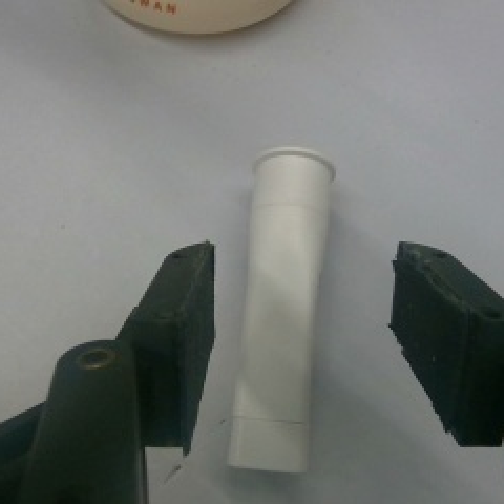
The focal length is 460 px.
The longest measurement of the white tube at pixel (292, 173) is around 3.5in.
Relative to the camera, the white tube at pixel (292, 173) sits at a depth of 5.2in.
The white tube at pixel (292, 173) is roughly 0.7in across.
